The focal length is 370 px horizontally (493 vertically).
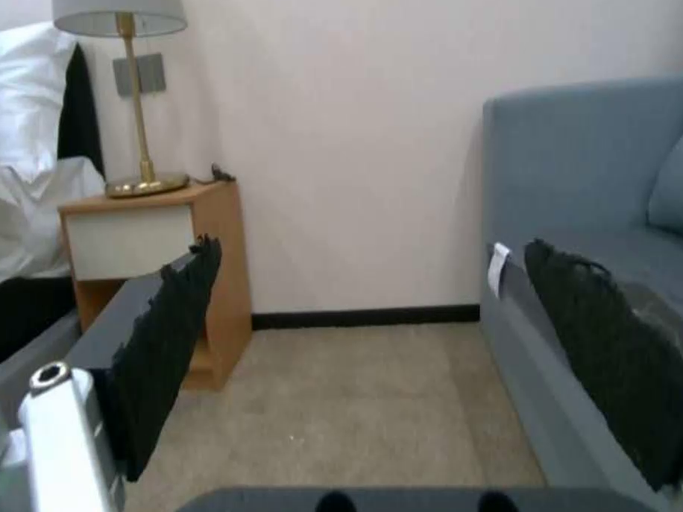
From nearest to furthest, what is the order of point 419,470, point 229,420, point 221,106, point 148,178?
1. point 419,470
2. point 229,420
3. point 148,178
4. point 221,106

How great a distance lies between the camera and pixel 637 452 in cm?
8.0

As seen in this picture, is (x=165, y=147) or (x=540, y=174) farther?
(x=165, y=147)

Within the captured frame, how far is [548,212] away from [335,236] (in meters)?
0.653

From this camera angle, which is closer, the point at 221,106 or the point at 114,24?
the point at 114,24

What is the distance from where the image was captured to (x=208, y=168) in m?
1.271

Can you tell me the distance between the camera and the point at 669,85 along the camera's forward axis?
3.012 ft

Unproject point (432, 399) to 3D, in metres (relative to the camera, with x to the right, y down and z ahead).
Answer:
(0.240, 0.285, 0.960)

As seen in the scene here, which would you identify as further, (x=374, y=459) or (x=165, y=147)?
(x=165, y=147)

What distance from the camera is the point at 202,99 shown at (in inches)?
48.32

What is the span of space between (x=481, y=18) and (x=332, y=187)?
60.1 centimetres

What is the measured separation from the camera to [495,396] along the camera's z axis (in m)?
0.947

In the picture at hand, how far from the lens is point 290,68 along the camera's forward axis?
117.9cm

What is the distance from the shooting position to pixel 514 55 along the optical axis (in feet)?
3.619

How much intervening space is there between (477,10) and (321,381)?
0.957 metres

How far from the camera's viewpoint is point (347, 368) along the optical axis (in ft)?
3.614

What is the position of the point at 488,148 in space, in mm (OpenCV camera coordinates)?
(439, -242, 1083)

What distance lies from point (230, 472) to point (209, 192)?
1.859 ft

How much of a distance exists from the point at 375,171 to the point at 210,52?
0.623 m

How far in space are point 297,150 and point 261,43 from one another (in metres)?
0.281

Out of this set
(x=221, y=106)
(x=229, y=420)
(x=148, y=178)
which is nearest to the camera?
(x=229, y=420)

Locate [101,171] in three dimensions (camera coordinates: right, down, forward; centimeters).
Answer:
(-85.6, -22.6, 128.1)

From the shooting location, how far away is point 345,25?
1.135m
